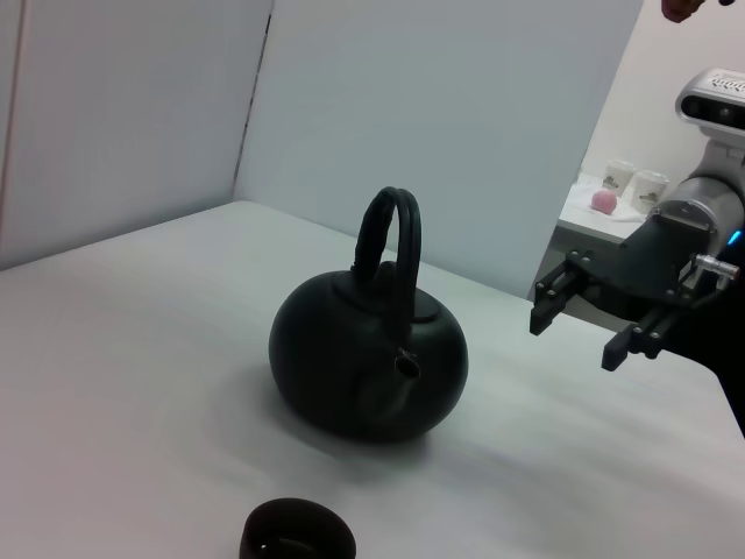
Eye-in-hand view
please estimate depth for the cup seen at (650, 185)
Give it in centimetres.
189.5 cm
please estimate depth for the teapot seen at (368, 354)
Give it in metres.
0.392 m
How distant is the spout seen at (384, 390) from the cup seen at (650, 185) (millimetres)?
1705 mm
